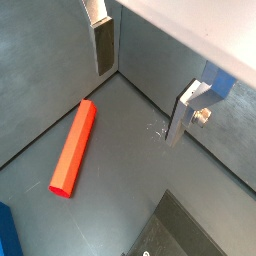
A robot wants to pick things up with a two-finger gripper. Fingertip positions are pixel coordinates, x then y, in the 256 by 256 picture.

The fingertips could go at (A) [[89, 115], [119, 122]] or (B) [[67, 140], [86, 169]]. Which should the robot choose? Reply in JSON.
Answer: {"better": "B", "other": "finger_hits_object"}

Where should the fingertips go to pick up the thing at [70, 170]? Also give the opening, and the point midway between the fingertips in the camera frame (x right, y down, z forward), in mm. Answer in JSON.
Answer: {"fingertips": [[62, 138], [95, 160]], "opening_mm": 84, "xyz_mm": [-94, 30, 317]}

